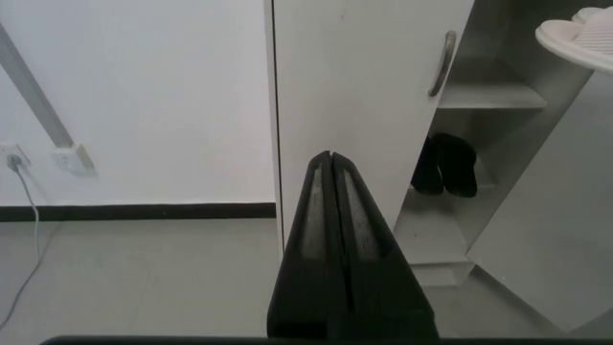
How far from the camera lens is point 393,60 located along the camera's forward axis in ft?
1.266

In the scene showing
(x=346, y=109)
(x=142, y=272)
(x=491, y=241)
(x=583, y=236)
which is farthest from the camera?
(x=142, y=272)

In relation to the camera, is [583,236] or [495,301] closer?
[583,236]

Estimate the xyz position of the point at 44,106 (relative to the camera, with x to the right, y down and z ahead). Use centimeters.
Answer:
(-56.9, -15.4, 68.1)

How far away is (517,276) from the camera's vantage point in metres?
0.659

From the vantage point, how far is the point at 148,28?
59.1 centimetres

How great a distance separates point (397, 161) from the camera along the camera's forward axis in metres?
0.508

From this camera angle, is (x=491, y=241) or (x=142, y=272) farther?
(x=142, y=272)

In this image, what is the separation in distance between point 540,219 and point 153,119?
826 mm

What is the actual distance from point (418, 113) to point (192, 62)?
1.497 feet

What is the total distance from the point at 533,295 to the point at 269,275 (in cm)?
60.3

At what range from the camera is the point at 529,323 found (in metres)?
0.790

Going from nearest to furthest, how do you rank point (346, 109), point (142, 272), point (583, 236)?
point (346, 109), point (583, 236), point (142, 272)

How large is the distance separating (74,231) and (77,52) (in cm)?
55.9

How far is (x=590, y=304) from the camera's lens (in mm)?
563

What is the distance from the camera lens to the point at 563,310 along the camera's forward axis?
60.8 centimetres

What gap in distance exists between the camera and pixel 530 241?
1.988 ft

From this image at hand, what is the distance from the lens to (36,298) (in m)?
0.793

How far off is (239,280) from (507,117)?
28.79 inches

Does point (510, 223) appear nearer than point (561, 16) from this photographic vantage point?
No

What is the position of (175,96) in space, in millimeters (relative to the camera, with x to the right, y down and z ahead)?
(-284, -177, 687)

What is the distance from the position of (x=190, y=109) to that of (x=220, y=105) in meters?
0.072

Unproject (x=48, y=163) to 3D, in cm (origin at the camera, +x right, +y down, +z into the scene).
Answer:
(-66.0, -3.6, 80.2)
